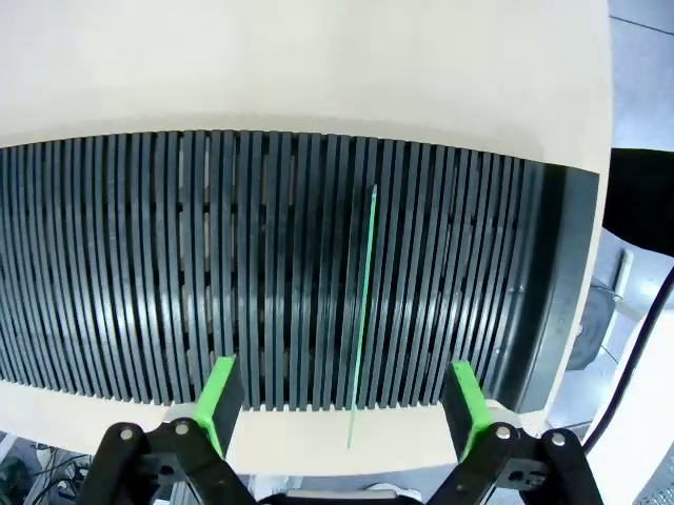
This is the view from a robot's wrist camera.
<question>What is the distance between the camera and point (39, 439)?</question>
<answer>Around 24.8 cm.</answer>
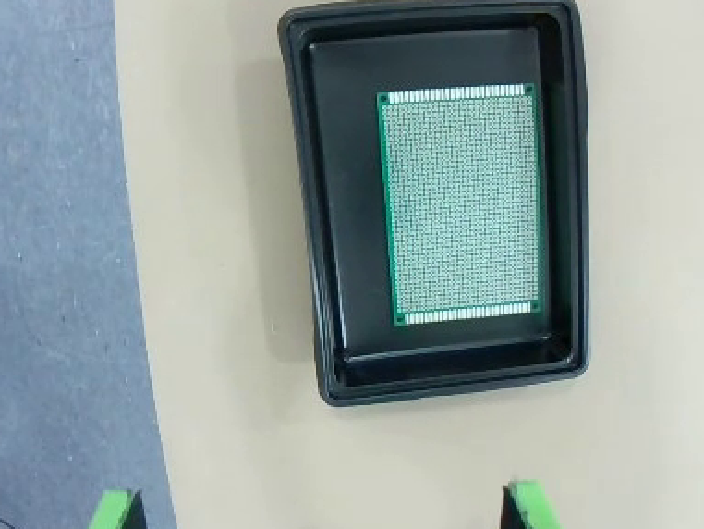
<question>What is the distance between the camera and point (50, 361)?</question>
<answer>Around 126.2 cm.</answer>
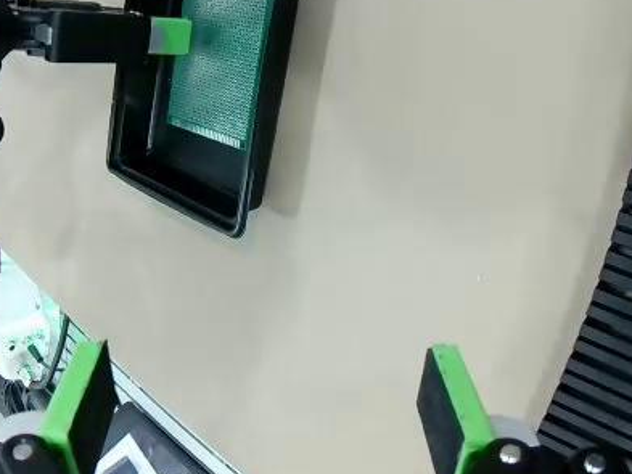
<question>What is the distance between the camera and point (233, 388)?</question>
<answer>Around 38.9 cm.</answer>
